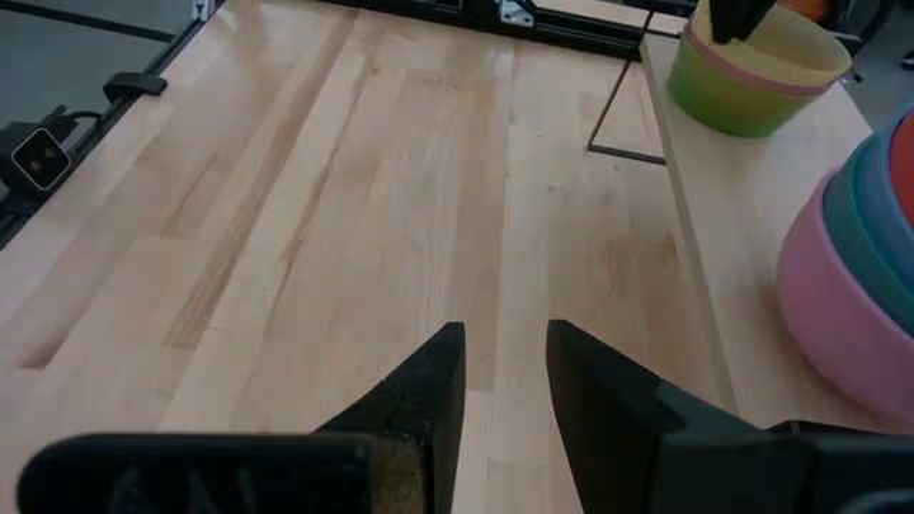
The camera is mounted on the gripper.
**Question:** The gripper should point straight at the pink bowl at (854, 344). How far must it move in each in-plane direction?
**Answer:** The move is 6.5 inches right and 2.0 inches down.

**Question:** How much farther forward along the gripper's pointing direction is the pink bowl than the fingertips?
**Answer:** About 3.2 inches, forward only.

